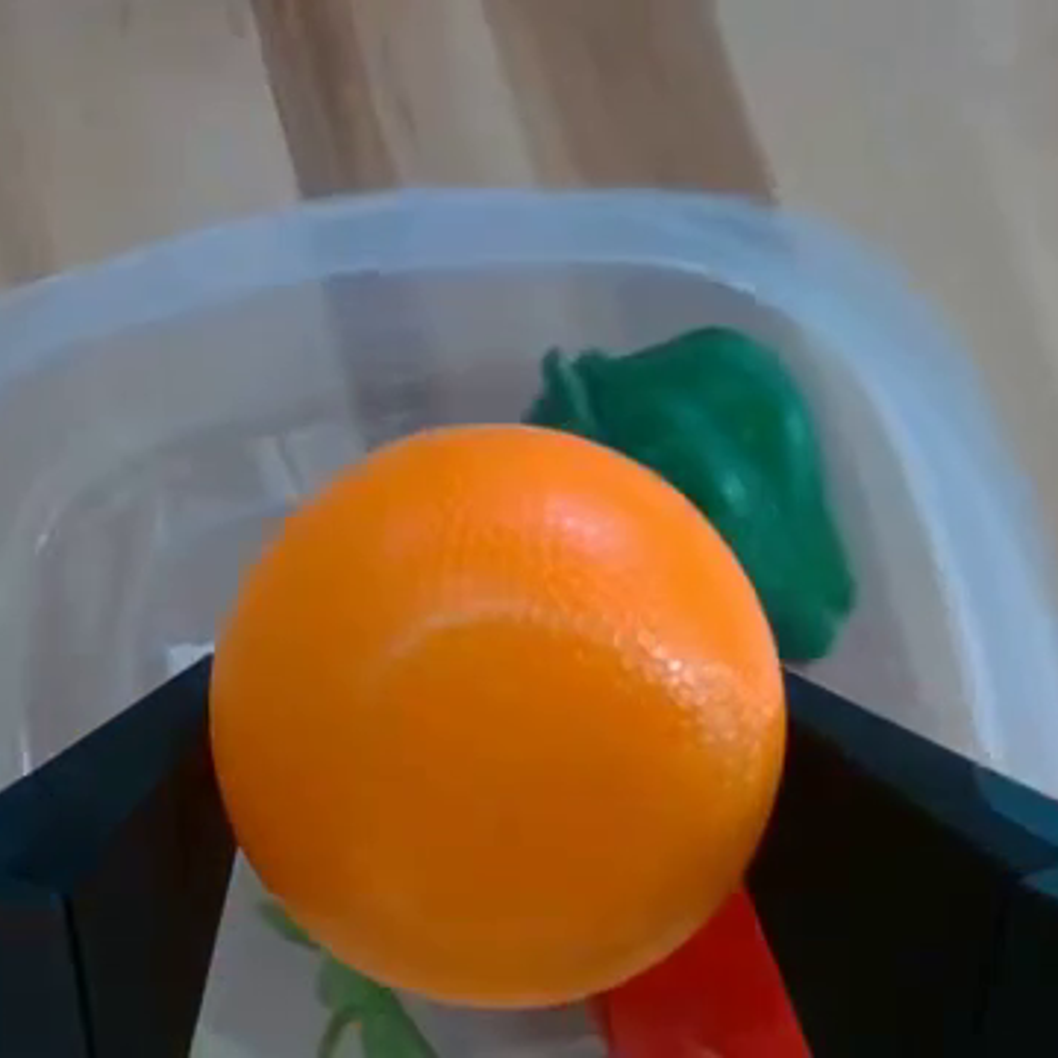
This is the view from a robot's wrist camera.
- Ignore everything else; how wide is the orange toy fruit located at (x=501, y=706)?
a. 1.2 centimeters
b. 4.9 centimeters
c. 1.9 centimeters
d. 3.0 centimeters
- b.
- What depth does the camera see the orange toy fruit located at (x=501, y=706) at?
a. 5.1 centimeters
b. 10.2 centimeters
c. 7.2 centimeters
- c.
